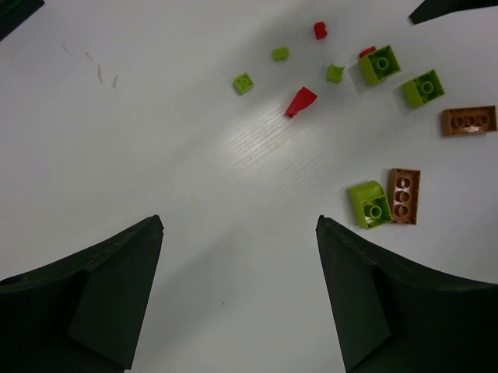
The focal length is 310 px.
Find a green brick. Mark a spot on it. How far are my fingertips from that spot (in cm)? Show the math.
Where the fingertips would meet: pixel (238, 224), depth ≈ 14.9 cm
Green brick: pixel (370, 205), depth ≈ 33.5 cm
Ahead = object depth - fingertip depth = 33.5 - 14.9 = 18.6 cm
Right of the fingertips ≈ 13.8 cm
Down from the fingertips ≈ 0.2 cm
Straight-line distance = √(ahead² + right² + down²) = √(18.6² + 13.8² + 0.2²) = 23.2 cm
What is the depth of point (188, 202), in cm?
32.6
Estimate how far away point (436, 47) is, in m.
0.36
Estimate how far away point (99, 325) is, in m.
0.09
